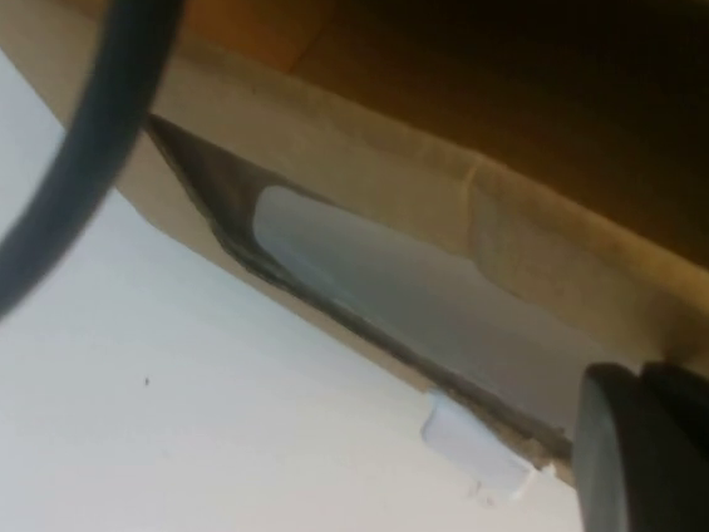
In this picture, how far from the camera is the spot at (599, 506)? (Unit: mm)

Around 105 millimeters.

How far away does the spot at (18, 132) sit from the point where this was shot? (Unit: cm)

Around 53.1 centimeters.

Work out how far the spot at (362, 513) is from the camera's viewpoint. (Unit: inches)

Around 14.9 inches.

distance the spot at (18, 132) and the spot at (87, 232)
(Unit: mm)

Around 107 millimeters.

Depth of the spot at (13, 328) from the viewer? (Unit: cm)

Around 46.0 centimeters.

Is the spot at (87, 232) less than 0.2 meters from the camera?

No.

